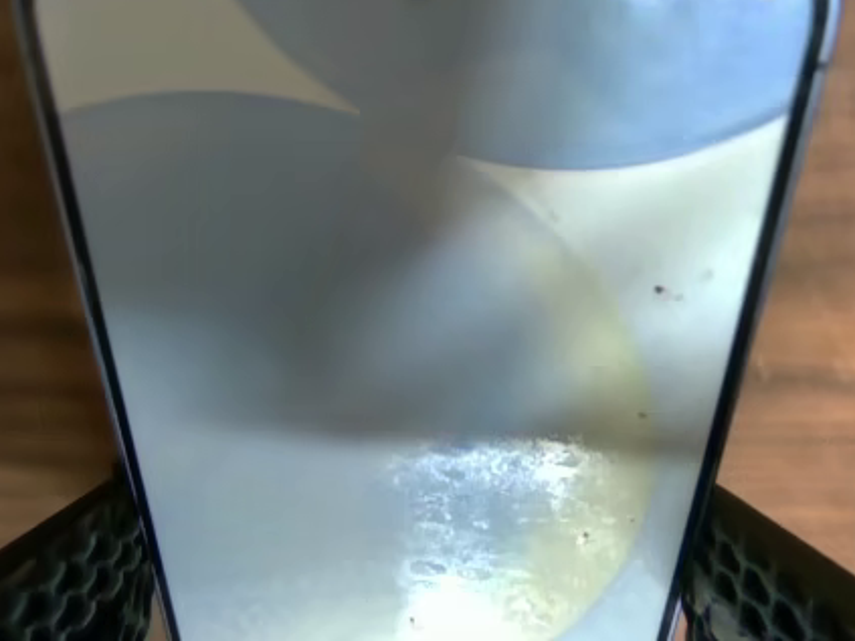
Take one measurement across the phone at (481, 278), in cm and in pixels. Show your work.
Actual span ≈ 8.0 cm
Edge pixels: (79, 278), (767, 278)
Apparent span = 767 - 79 = 688 px
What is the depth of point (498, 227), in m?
0.073
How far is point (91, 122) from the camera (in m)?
0.069
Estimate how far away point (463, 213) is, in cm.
7.2
